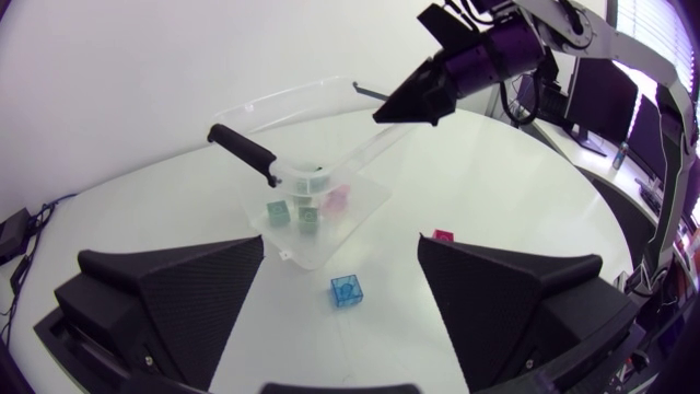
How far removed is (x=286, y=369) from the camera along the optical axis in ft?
0.677

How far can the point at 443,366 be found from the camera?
0.210 m

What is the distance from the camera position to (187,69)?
430 mm

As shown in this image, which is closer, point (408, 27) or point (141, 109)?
point (141, 109)

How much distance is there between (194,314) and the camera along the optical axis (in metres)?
0.053

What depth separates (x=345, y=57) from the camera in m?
0.643

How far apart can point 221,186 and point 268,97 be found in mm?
211

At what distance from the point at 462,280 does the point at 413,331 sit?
24.1cm

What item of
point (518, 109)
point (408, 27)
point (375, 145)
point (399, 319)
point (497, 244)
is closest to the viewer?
point (375, 145)

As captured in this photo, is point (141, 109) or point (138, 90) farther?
point (141, 109)

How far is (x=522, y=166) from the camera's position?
58.2cm

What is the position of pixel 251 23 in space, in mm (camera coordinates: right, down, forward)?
(-199, -347, 452)

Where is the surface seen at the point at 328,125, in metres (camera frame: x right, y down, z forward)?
(-0.020, -0.098, 0.451)

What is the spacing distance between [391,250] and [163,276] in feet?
1.114

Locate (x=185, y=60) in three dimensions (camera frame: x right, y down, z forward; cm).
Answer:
(-33.2, -25.4, 41.5)

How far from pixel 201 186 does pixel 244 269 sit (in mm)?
419

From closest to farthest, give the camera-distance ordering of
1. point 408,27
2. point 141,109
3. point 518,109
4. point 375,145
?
point 375,145, point 141,109, point 408,27, point 518,109

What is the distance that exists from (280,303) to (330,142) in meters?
0.305

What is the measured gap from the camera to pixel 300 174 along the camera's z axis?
0.617 ft

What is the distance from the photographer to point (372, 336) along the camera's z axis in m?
0.246

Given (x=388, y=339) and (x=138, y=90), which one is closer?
(x=388, y=339)

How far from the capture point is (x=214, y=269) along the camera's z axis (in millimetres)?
66

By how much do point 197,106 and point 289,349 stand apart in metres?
0.524
